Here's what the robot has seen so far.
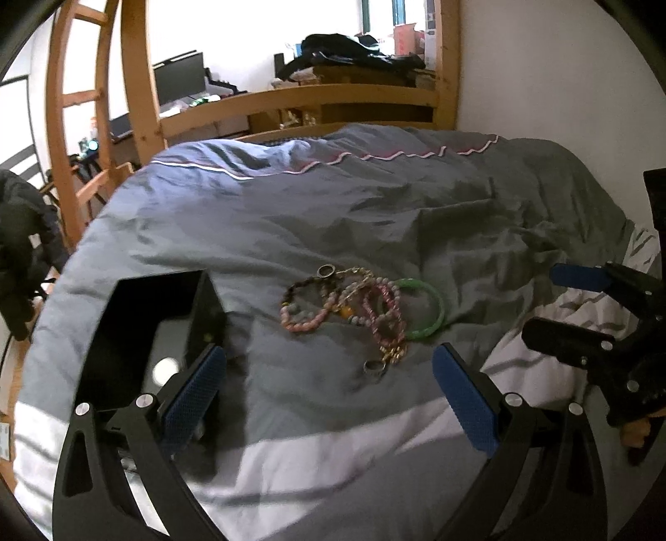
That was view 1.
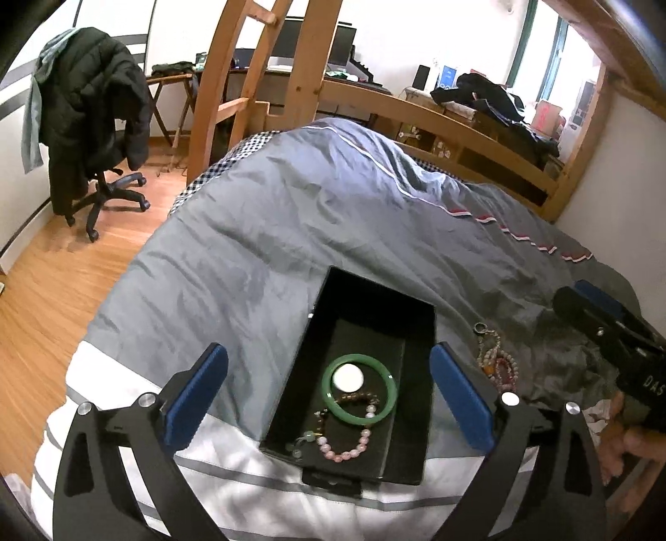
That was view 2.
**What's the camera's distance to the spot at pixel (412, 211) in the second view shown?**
About 47.2 cm

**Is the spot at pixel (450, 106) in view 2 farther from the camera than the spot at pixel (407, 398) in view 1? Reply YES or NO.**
YES

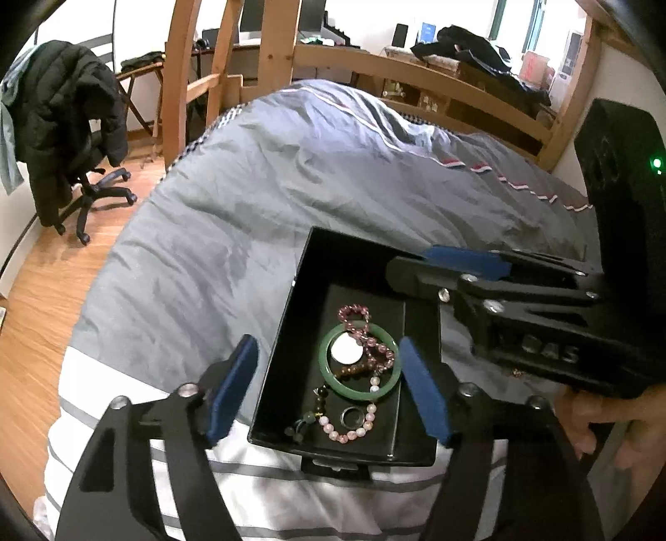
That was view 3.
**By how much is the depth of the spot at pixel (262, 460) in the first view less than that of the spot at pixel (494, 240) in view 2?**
31.5 cm

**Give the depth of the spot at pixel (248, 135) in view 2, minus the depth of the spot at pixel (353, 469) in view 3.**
55.9 cm

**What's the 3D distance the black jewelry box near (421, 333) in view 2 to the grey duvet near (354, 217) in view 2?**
About 18.9 cm

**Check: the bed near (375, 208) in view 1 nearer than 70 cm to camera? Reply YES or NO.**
YES

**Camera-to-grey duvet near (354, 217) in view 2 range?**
About 35.8 cm

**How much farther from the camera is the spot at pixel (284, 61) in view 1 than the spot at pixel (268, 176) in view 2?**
95.9 cm

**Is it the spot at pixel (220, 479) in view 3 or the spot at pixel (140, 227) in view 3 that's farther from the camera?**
The spot at pixel (140, 227) in view 3

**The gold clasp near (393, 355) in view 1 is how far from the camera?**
About 22.6 cm

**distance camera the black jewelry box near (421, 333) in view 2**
About 25.0 cm

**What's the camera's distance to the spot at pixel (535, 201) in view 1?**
About 39.7 cm

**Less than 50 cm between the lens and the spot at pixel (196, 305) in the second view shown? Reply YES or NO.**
YES

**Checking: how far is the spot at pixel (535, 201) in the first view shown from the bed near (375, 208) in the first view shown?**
About 37.3 cm

